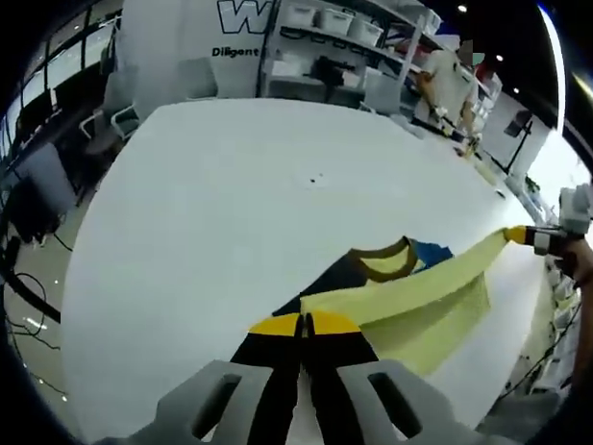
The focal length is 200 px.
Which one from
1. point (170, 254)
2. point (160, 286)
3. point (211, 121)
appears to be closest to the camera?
point (160, 286)

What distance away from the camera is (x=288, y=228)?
1.015 feet

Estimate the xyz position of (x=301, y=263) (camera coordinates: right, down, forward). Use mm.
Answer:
(6, 56, 273)

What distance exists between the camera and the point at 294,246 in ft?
0.950

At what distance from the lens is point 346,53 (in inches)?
74.63

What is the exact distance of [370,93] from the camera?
1.736 meters

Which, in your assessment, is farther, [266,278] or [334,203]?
[334,203]

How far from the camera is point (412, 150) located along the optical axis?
67.5 centimetres

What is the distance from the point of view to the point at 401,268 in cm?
28.6

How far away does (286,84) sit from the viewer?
1.616 meters

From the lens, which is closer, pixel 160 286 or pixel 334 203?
pixel 160 286

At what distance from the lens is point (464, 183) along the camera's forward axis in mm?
627

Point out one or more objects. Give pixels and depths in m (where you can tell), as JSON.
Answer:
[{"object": "pale yellow shirt", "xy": [415, 305]}, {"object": "ribbed-looking brown collar", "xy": [383, 262], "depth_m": 0.289}, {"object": "counter", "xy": [242, 204], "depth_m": 0.327}]

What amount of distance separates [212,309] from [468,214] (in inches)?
27.08

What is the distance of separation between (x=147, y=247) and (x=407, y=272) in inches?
15.74

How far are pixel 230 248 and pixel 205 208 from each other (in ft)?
0.296

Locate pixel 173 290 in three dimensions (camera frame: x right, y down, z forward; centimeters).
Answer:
(-15.5, 8.5, 21.1)

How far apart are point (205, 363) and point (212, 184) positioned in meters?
0.292
